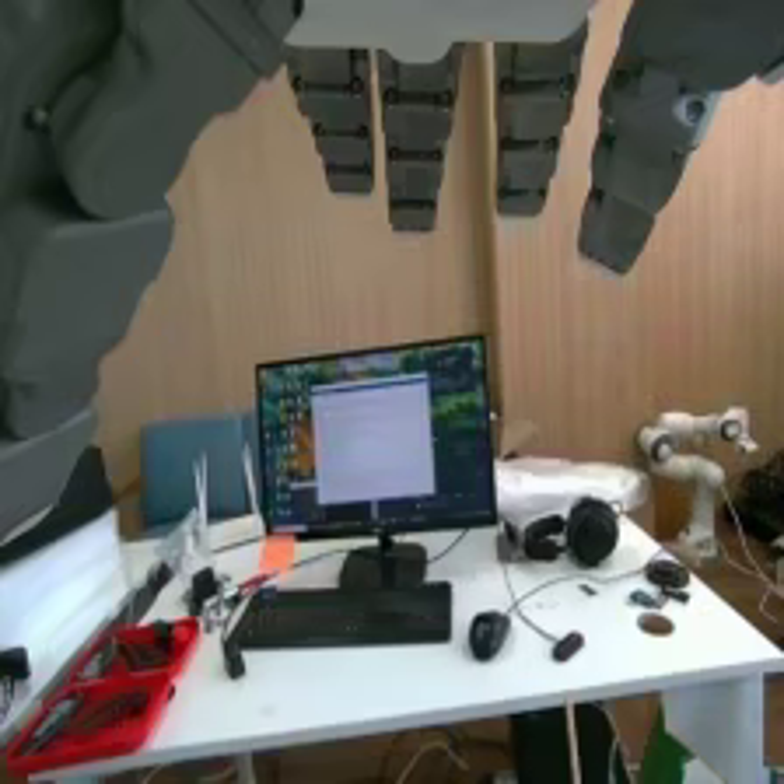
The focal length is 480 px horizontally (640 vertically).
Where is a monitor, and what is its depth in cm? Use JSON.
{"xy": [376, 442], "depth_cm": 111.0}
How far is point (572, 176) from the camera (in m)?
2.58
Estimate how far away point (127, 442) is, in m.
2.88
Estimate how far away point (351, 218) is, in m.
2.81
